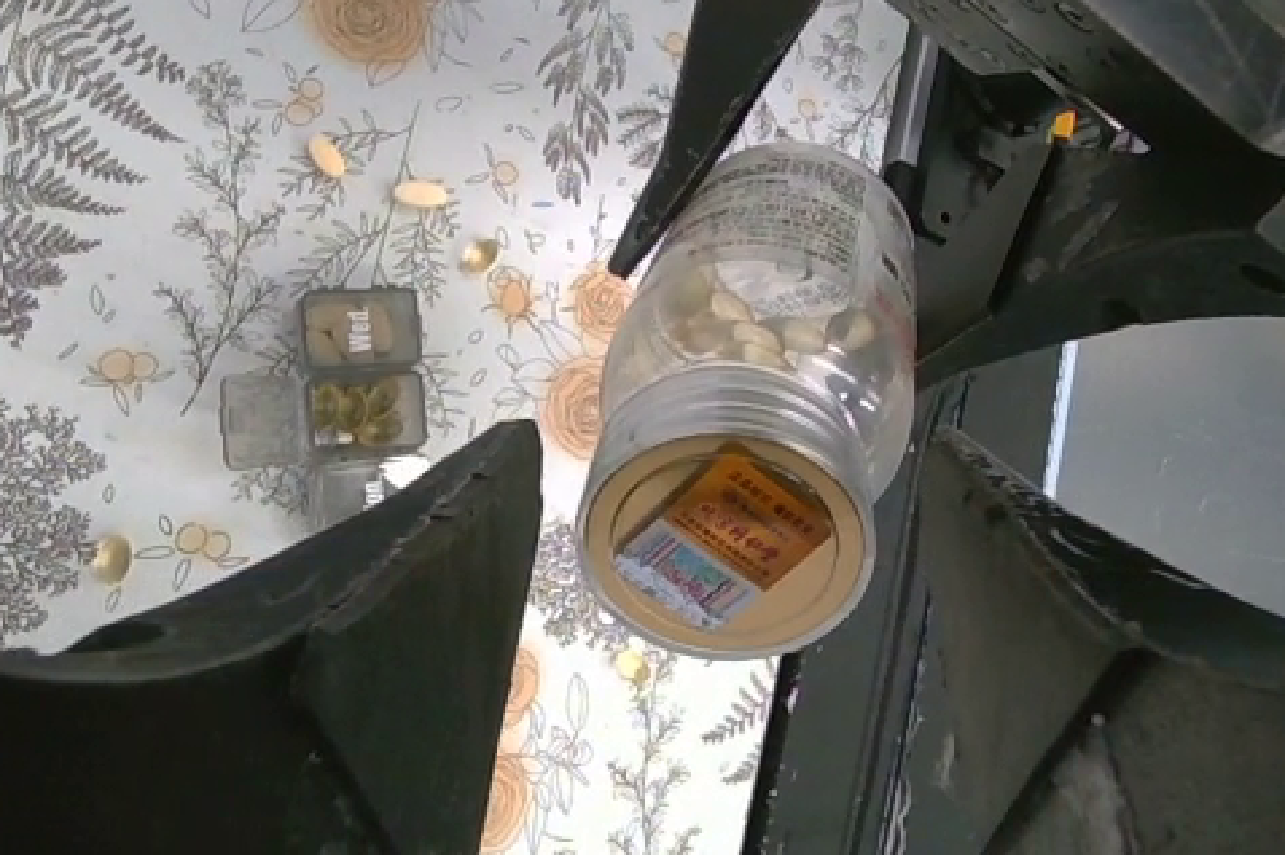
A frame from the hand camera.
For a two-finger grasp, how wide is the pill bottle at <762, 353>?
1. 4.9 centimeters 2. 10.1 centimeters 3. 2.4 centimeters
1. 4.9 centimeters
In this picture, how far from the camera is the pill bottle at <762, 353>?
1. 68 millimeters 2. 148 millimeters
2. 148 millimeters
